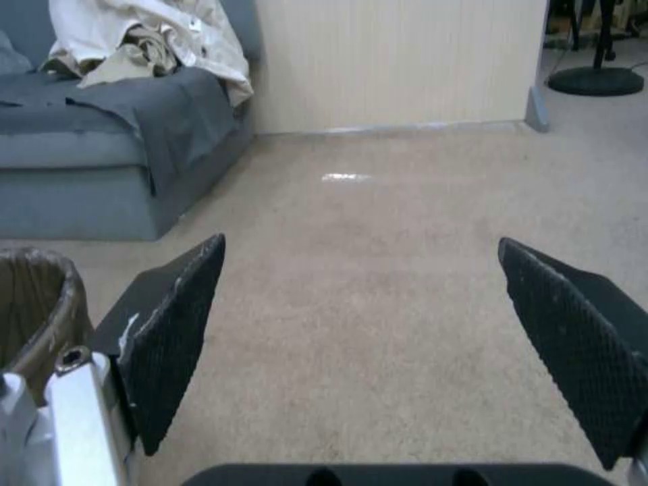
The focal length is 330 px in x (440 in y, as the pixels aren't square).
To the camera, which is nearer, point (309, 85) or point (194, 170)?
point (194, 170)

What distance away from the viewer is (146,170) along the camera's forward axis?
0.817m

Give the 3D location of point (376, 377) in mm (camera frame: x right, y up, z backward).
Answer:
(80, -146, -497)

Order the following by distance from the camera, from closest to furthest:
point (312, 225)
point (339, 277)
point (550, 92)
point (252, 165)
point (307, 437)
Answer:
point (307, 437), point (339, 277), point (312, 225), point (252, 165), point (550, 92)

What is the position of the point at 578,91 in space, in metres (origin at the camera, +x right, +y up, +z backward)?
(1.204, 0.559, -1.554)

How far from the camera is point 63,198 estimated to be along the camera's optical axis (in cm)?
88.2

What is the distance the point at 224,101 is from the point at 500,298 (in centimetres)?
93.6

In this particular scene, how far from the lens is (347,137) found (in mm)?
1373

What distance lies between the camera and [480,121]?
135.4 centimetres

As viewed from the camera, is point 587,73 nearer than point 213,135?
No

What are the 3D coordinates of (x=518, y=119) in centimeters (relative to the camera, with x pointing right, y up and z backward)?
(78.7, 39.2, -132.8)

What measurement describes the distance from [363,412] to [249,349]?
21.7cm

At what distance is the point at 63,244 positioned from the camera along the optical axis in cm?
92.5

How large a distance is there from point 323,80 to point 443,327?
1045 millimetres

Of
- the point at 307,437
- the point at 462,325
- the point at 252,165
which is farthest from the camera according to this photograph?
the point at 252,165

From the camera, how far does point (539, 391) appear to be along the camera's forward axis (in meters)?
0.461

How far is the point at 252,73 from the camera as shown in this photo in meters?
1.405

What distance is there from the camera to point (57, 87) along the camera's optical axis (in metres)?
0.939

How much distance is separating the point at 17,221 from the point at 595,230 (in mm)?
1512

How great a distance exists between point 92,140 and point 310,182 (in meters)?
0.589

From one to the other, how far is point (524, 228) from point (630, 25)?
124.08 inches

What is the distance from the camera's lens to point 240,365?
21.37 inches

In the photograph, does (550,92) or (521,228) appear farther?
(550,92)
